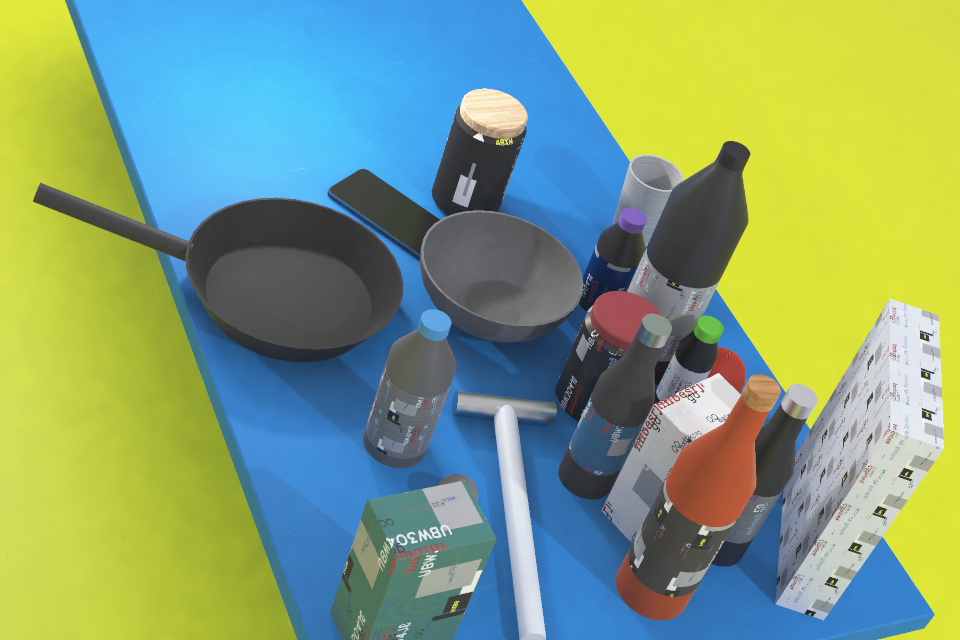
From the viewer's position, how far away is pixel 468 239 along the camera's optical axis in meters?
1.807

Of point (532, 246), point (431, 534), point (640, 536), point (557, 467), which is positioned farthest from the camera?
point (532, 246)

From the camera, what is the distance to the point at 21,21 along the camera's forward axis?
2947 mm

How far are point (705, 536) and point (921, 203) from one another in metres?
2.067

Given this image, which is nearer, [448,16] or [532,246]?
[532,246]

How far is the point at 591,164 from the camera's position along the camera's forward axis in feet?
6.699

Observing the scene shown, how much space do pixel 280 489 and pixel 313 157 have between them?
1.750 feet

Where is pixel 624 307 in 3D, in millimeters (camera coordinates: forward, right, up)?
(1634, 154, 13)

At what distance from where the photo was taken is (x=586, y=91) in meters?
3.280

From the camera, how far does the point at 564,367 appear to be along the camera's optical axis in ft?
5.532

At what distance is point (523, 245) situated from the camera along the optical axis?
1.817 m

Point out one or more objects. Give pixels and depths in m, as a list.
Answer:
- phone (384, 209): 1.851 m

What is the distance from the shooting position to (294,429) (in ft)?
5.166

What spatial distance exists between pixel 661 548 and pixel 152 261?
1362 mm

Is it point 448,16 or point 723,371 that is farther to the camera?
point 448,16

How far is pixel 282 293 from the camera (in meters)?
1.707

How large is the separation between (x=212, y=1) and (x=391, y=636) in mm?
1052

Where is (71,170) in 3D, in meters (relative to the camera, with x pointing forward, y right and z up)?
(2.680, -0.712, 0.261)
